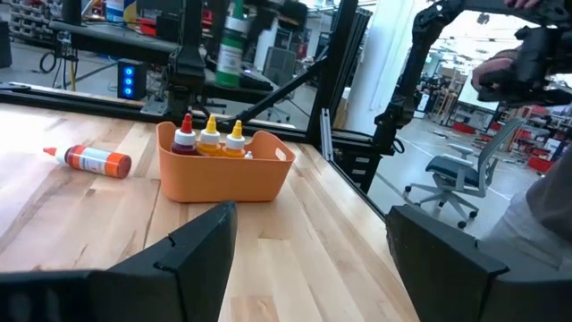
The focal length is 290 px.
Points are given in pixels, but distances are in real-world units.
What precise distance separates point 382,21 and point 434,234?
132.38 inches

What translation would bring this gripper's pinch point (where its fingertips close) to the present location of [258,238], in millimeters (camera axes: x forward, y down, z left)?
(284, 83, 51)

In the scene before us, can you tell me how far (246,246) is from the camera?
0.38 meters

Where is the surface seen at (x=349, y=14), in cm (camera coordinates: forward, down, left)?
(67.9, -35.1, -14.5)

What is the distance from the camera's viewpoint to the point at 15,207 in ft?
1.13

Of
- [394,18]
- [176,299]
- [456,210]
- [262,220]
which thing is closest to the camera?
[176,299]

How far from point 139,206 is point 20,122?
34.9cm

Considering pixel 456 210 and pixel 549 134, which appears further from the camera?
pixel 549 134

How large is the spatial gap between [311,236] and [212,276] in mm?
359

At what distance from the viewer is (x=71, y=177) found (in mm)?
426

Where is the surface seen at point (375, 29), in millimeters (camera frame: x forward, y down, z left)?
(3005, -1404, -912)

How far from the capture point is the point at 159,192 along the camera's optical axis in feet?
1.45

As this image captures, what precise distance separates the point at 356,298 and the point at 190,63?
21.44 inches

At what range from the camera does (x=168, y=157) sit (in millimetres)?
389

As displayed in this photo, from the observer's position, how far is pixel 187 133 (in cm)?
41.6

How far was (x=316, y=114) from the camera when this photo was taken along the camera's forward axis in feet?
2.60

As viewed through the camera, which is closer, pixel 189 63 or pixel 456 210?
pixel 189 63

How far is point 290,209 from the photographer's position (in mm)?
476

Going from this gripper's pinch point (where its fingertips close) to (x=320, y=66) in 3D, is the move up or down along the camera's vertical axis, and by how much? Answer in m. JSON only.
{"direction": "up", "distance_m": 0.267}

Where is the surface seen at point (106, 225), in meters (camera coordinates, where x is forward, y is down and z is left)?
(0.353, 0.077, 0.224)

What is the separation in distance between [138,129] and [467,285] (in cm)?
67.2

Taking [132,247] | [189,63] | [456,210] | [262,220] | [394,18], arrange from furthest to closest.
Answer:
[394,18] → [456,210] → [189,63] → [262,220] → [132,247]

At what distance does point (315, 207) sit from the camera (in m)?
0.50

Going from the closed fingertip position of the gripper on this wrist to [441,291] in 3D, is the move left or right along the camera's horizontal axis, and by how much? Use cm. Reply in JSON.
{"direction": "right", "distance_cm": 3.0}

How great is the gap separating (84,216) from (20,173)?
143 mm

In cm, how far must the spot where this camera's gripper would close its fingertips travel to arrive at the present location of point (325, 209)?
39.7

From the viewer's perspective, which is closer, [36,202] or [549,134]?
[36,202]
